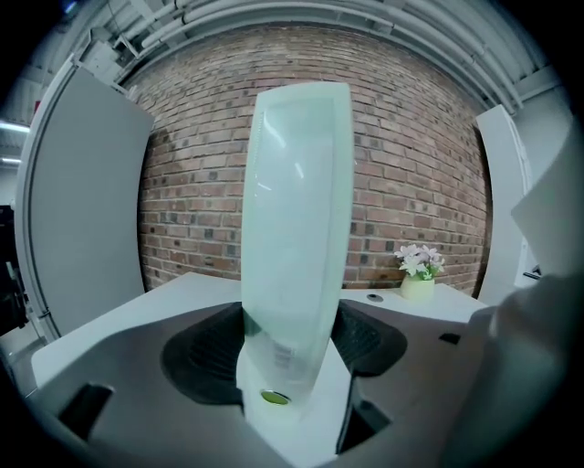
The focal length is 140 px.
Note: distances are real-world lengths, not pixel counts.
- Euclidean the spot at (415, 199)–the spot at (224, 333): 73.2 cm
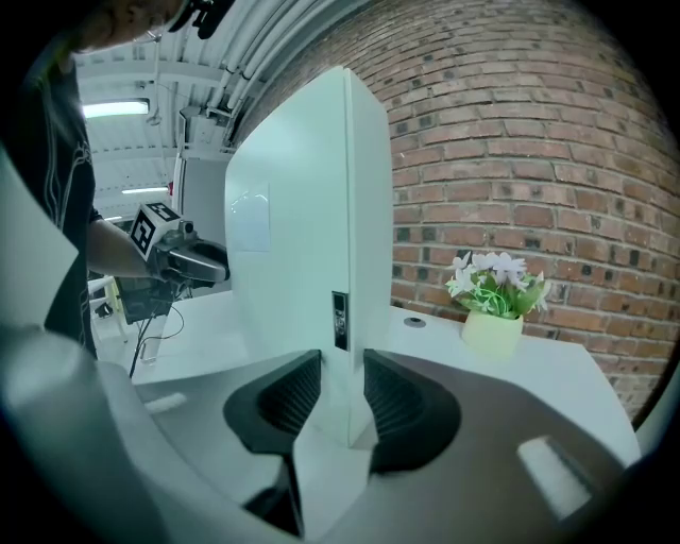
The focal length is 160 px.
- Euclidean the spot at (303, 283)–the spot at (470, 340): 36.1 cm
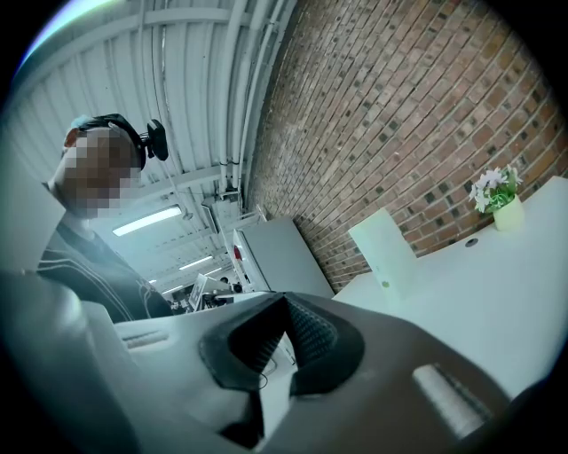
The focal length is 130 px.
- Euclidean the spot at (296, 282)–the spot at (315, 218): 55.3 cm
